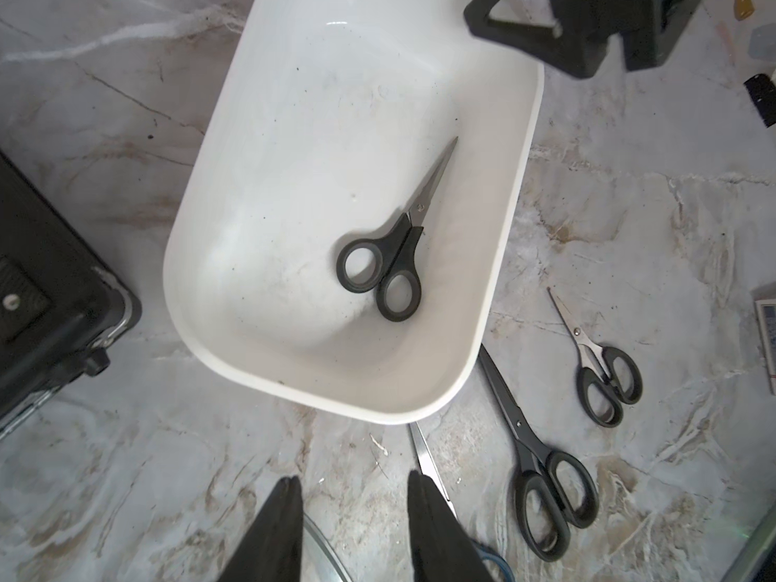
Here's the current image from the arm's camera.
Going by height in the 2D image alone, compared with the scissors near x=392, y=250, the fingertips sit lower.
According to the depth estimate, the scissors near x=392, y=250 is 9.5 in from the camera.
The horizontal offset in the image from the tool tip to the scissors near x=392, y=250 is 0.9 in to the right.
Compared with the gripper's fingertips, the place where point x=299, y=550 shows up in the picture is lower.
